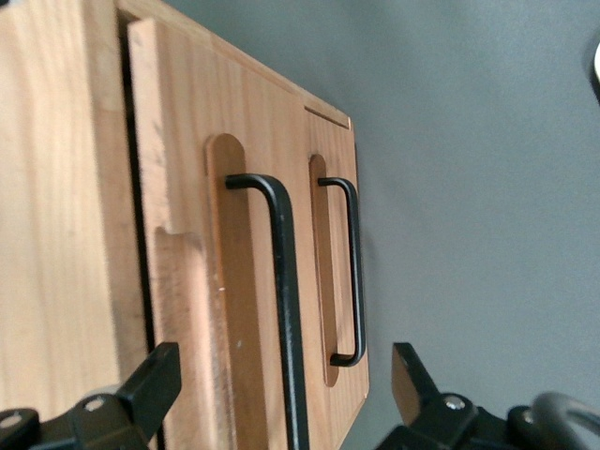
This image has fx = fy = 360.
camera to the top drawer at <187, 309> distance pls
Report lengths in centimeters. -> Roughly 17.6 cm.
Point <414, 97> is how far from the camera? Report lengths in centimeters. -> Depth: 40.0 cm.
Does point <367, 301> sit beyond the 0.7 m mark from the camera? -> no
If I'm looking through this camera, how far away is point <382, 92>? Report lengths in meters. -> Estimated at 0.414 m.
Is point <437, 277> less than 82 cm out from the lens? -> yes
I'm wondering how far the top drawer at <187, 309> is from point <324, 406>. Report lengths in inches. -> It's about 7.3 in.
